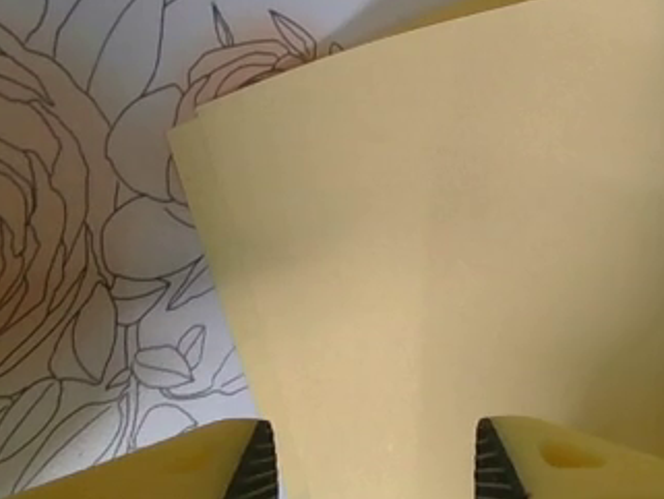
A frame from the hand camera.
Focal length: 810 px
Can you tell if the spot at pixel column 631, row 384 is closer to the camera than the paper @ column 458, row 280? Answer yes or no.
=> No
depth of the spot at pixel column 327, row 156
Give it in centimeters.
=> 11.5
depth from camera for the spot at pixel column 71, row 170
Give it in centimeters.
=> 9.4
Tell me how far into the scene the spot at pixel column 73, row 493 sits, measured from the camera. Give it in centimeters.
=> 7.7
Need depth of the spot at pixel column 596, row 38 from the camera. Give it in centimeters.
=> 12.7
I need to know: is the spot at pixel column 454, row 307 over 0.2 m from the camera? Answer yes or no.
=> No
